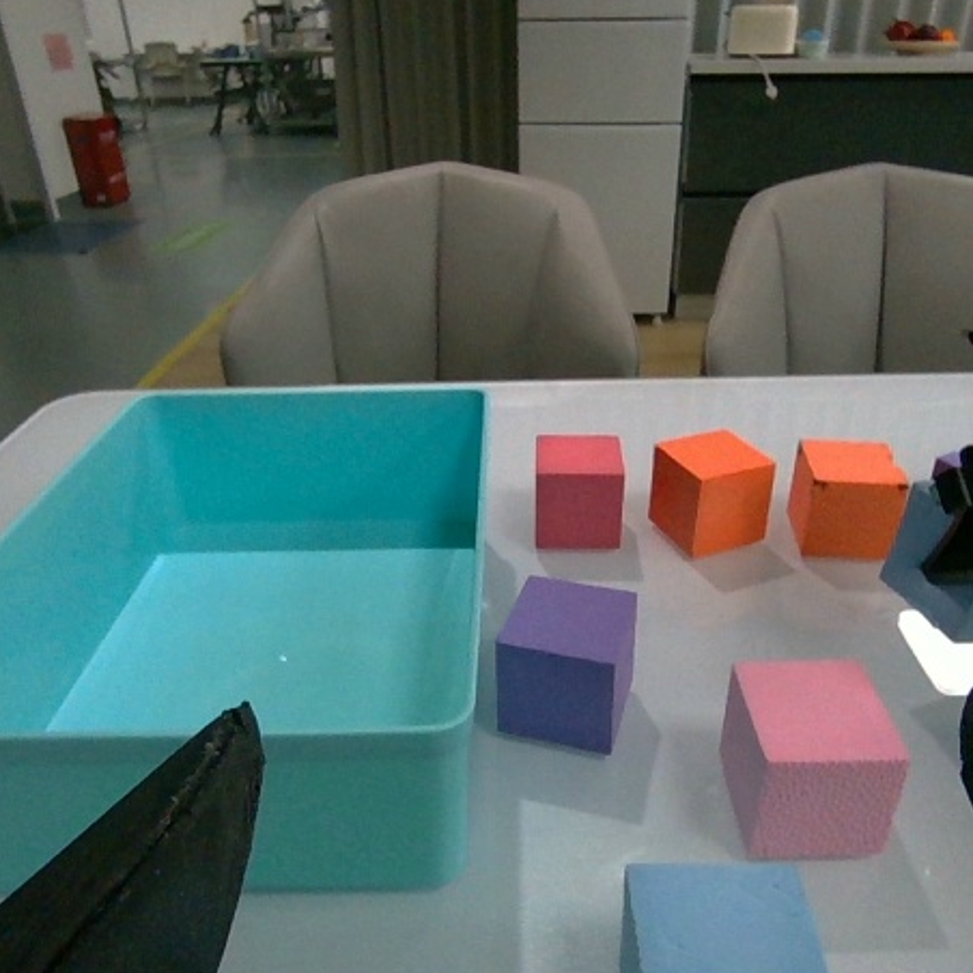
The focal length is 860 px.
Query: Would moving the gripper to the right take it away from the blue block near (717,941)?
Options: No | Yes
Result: No
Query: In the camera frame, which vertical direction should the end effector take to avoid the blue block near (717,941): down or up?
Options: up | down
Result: up
